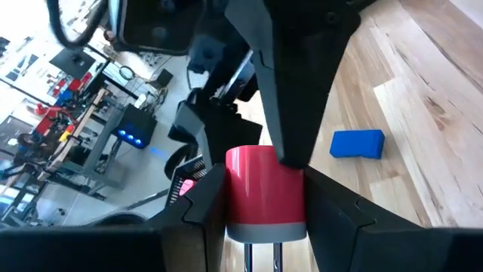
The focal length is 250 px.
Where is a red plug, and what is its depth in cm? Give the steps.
Pixel: (264, 185)
Endpoints: (265, 145), (266, 242)
Size in the image = sqrt((266 - 265)^2 + (242 - 145)^2) = 97 px
Real size: about 3.3 cm
Depth = focal length * real size / size in the image = 250 * 3.3 / 97 = 8.5 cm
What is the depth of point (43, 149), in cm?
328.4
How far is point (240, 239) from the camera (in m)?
0.084
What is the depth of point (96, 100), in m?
3.622
